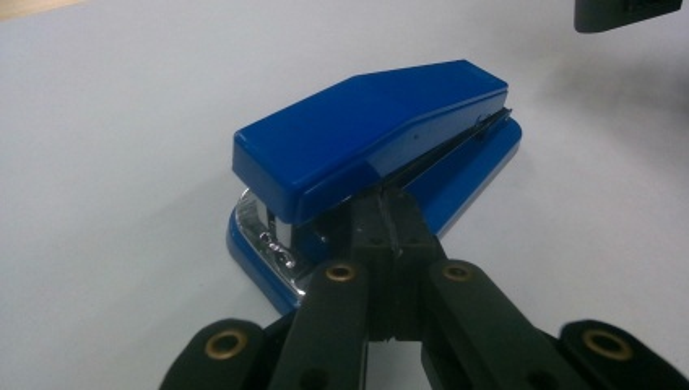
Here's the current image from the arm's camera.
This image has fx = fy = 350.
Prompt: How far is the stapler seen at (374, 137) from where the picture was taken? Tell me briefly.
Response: 3.3 in from the camera.

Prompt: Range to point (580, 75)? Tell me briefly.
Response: About 8.4 in.

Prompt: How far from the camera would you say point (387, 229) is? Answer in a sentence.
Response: I'd estimate 3.1 in.

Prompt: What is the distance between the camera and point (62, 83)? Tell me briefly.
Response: 6.6 in.

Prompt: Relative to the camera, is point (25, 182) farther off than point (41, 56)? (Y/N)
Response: N

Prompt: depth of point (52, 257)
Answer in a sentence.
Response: It's roughly 4.6 in from the lens.

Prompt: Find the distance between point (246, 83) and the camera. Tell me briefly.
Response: 7.1 in or so.

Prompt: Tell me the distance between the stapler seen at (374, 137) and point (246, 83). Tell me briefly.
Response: approx 4.7 in

